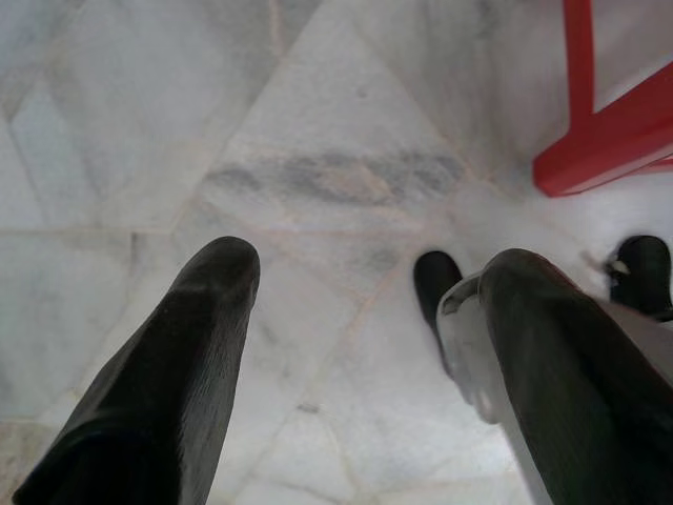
[INFO] pixel (548,231) distance from lens: 61.0 cm.
[INFO] pixel (263,95) distance to camera: 64.1 cm.
[INFO] depth reading for pixel (476,91): 61.3 cm.
